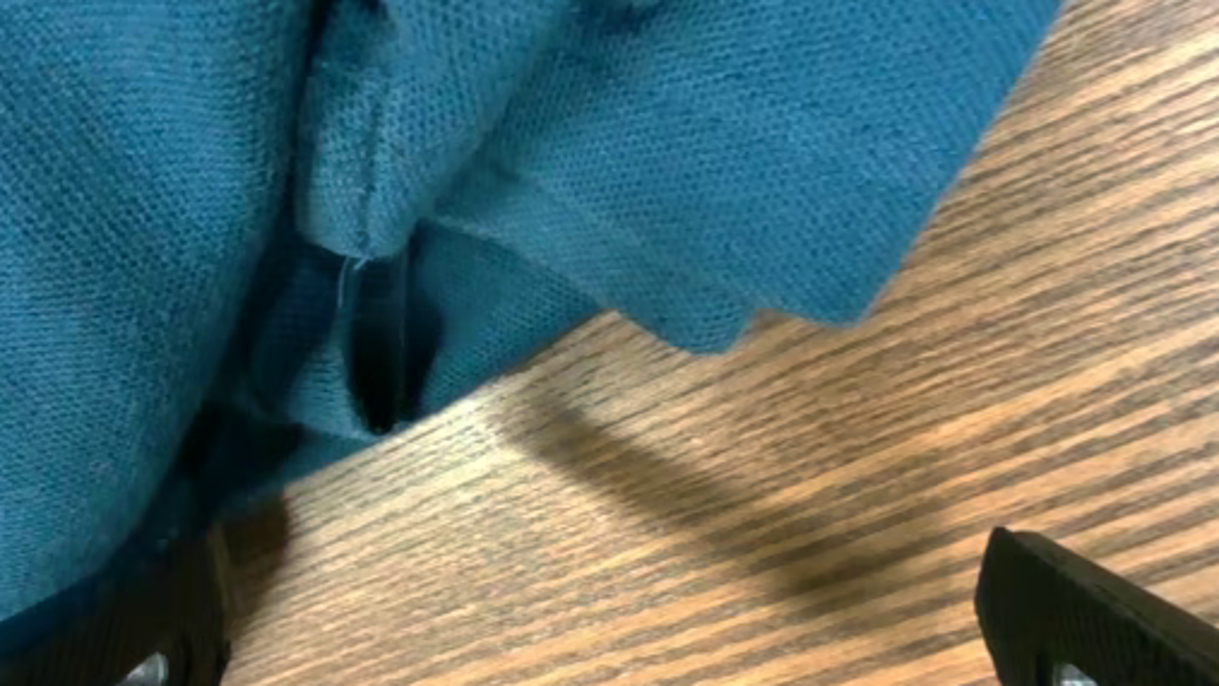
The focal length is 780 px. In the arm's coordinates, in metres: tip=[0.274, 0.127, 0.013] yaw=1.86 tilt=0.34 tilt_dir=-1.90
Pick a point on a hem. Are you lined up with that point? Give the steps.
Hem: pixel (655, 265)
Going straight down, the gripper lands at: (670, 468)
Gap right in the image: about 0.003 m
Gap up in the image: about 0.037 m
Image right, in the arm's axes = (cos(yaw), sin(yaw)) = (cos(1.86), sin(1.86)) = (-0.285, 0.958)
Image up, in the arm's axes = (-sin(yaw), cos(yaw)) = (-0.958, -0.285)
Move = gap right * image right + gap up * image up = 0.003 * (-0.285, 0.958) + 0.037 * (-0.958, -0.285) = (-0.036, -0.008) m
Target = tip + move = (0.274, 0.127) + (-0.036, -0.008) = (0.238, 0.119) m
Distance to move = sqrt((-0.036)^2 + (-0.008)^2) = 0.037 m
Lined up (within 0.02 m)? 0.037 >= 0.02, so no
